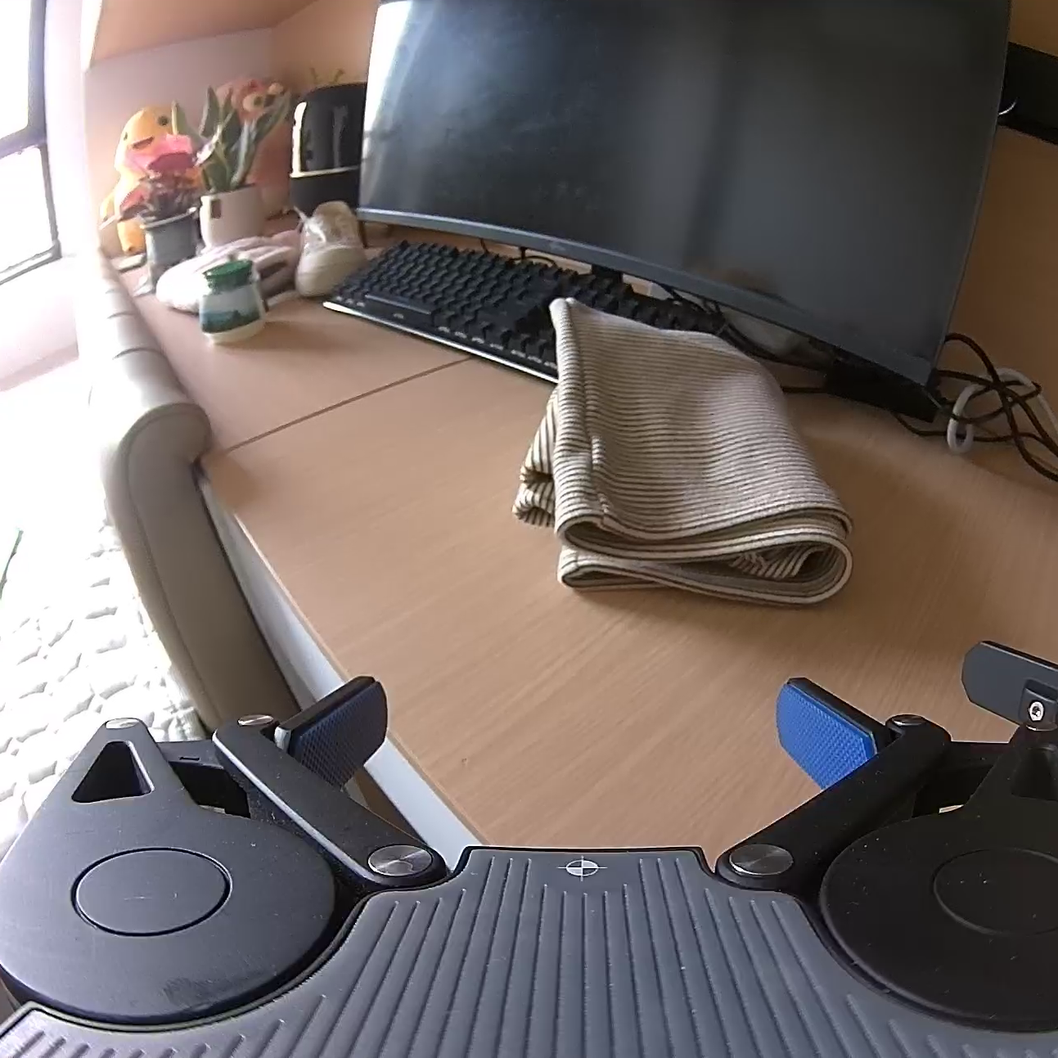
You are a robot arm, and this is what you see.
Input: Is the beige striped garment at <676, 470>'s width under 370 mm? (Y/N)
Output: Y
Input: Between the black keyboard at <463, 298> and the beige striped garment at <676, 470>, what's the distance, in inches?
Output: About 14 in apart.
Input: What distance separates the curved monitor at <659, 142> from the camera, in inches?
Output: Around 16 in.
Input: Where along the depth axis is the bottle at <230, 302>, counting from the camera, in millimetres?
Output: Roughly 543 mm.
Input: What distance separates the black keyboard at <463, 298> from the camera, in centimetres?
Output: The black keyboard at <463, 298> sits about 55 cm away.
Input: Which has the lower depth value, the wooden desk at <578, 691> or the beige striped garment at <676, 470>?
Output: The wooden desk is the nearer one.
